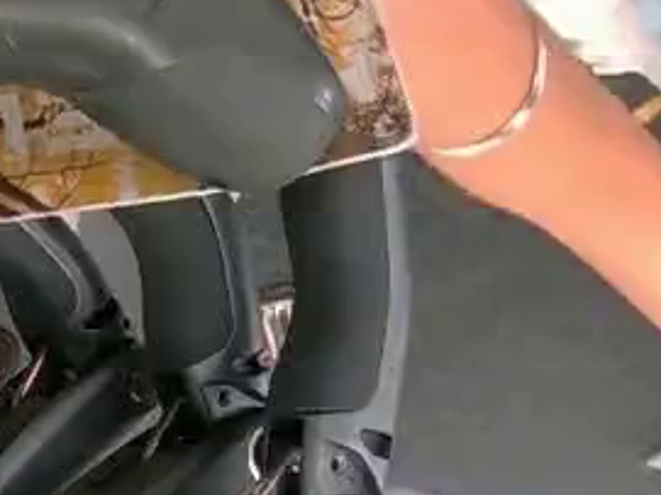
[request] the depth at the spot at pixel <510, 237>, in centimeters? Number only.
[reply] 214.0
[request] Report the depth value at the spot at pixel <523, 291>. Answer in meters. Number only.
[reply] 2.322
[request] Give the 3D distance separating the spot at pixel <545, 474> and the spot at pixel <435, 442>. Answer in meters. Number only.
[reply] 0.558
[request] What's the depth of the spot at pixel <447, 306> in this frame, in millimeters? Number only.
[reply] 2284
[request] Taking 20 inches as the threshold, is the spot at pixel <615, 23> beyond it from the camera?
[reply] Yes.
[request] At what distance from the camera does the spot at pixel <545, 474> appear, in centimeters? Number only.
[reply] 317.6
